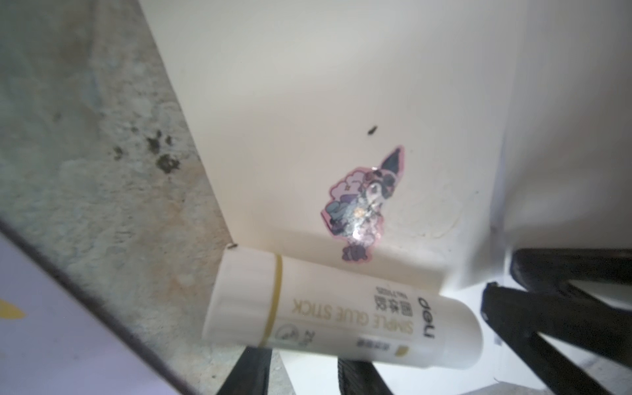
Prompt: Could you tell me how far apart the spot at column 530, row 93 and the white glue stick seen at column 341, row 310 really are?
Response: 3.5 inches

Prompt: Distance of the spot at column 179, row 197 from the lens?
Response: 2.8 inches

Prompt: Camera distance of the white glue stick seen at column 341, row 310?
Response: 2.4 inches

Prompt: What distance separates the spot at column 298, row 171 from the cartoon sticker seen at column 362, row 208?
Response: 1.0 inches

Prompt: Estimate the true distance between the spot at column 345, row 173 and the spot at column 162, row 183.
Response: 2.3 inches

